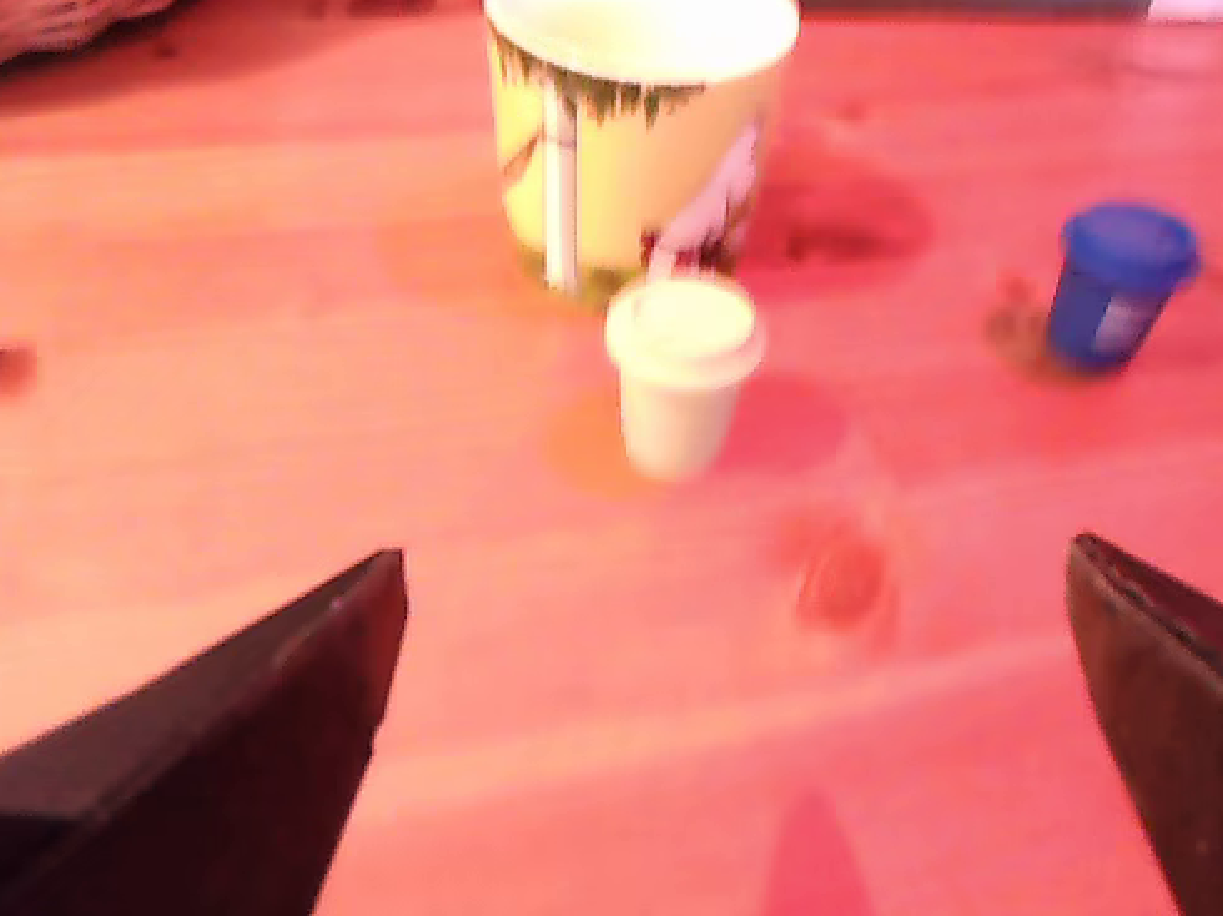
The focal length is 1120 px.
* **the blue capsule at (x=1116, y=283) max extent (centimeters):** 4.8
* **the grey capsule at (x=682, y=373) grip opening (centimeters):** 3.2
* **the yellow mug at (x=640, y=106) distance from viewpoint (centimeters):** 27.0
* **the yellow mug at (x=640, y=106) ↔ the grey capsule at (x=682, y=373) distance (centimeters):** 6.8
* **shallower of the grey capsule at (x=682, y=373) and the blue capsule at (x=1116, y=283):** grey capsule
